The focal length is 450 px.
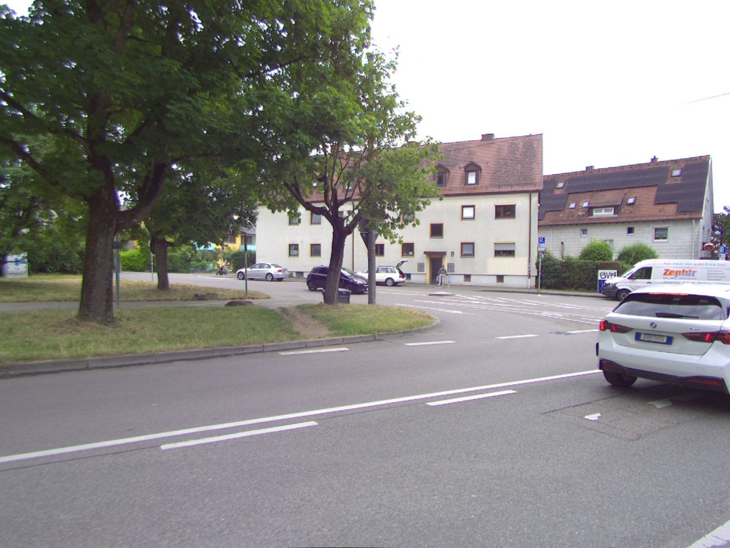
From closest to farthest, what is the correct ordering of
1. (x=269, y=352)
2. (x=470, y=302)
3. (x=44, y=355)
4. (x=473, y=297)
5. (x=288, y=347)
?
1. (x=44, y=355)
2. (x=269, y=352)
3. (x=288, y=347)
4. (x=470, y=302)
5. (x=473, y=297)

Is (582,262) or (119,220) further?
(582,262)

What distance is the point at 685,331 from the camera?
17.2 feet

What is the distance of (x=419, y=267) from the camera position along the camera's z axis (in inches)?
1452

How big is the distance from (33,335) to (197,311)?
4.39 meters

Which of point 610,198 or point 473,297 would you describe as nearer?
point 473,297

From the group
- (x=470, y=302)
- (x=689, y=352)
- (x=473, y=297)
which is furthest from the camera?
(x=473, y=297)

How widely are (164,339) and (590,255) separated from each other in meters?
32.6

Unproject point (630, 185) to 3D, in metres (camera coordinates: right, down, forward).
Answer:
(25.27, -8.07, 44.27)

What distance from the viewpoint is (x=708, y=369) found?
5.03m

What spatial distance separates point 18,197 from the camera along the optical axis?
18616 mm

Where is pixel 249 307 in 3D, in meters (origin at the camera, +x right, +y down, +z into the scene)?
(-3.43, 0.95, 13.20)

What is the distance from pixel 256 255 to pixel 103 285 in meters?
33.3

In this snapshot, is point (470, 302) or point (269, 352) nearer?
point (269, 352)

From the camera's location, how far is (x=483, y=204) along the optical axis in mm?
35084

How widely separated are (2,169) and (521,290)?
28330 mm

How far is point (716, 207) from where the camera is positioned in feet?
167

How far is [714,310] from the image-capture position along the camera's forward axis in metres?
5.13

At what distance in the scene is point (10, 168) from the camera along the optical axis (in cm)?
1814

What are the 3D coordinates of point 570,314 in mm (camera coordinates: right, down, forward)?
(7618, 1438, 17071)

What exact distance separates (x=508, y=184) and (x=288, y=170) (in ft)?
92.2

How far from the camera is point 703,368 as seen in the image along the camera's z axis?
4749 mm

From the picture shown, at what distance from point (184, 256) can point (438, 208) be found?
30.1m
